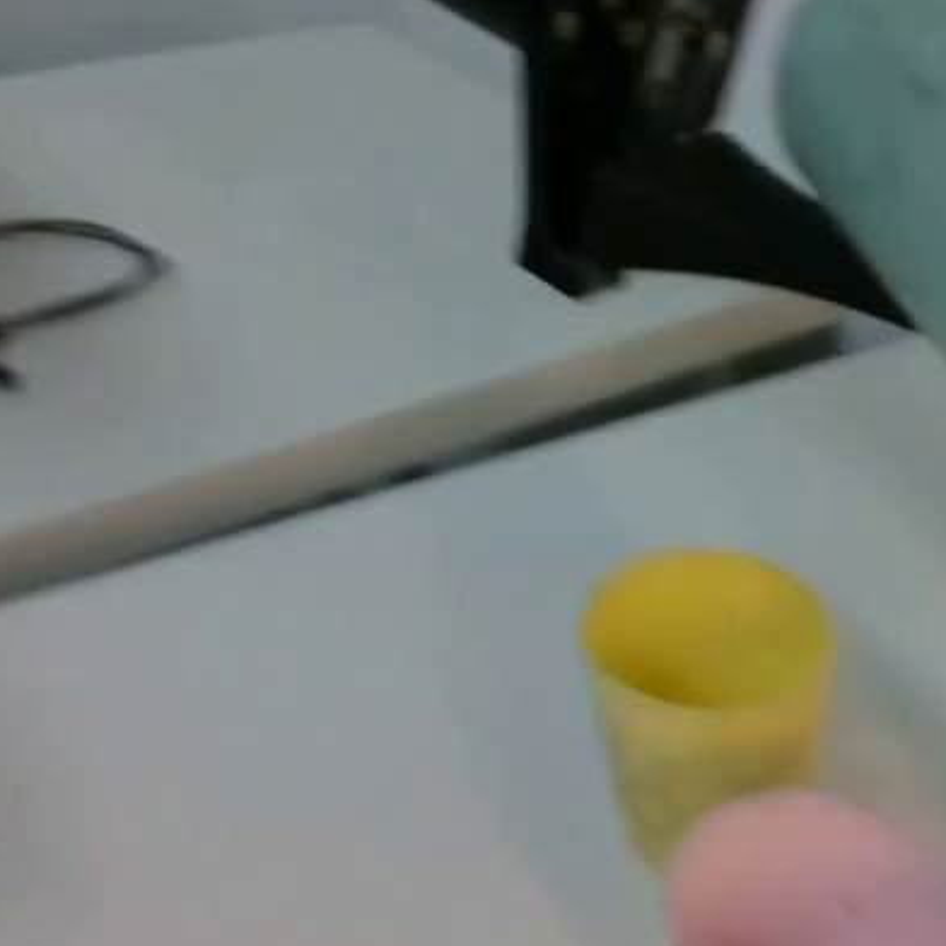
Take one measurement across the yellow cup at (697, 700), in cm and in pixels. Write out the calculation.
Physical size ≈ 7.2 cm
Edge pixels: (603, 724), (830, 669)
Apparent size = √((830 - 603)² + (724 - 669)²) = 234 px
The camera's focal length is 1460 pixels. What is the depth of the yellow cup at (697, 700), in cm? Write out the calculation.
Distance = focal length · physical size / apparent size = 1460 · 7.2 / 234 = 44.9 cm
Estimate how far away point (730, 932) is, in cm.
39.5
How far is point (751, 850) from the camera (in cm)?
39.1
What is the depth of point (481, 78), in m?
1.190
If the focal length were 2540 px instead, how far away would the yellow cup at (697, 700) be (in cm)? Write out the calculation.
Distance = focal length · physical size / apparent size = 2540 · 7.2 / 234 = 78.2 cm
